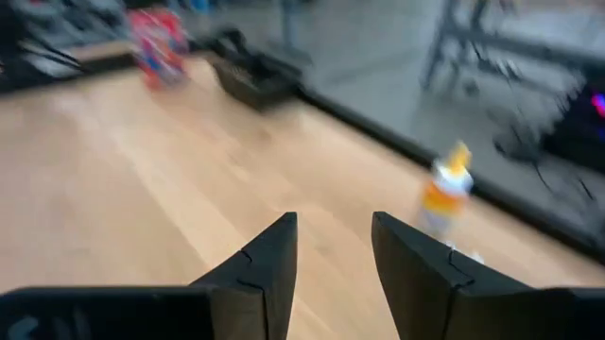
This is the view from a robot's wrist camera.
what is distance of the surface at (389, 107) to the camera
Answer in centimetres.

238.3 cm

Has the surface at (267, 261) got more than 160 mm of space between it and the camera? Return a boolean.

false

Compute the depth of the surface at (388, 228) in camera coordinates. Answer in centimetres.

8.9 cm

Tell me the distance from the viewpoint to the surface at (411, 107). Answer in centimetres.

240.3 cm

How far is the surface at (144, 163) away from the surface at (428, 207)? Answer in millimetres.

350 mm

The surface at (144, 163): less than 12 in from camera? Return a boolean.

false

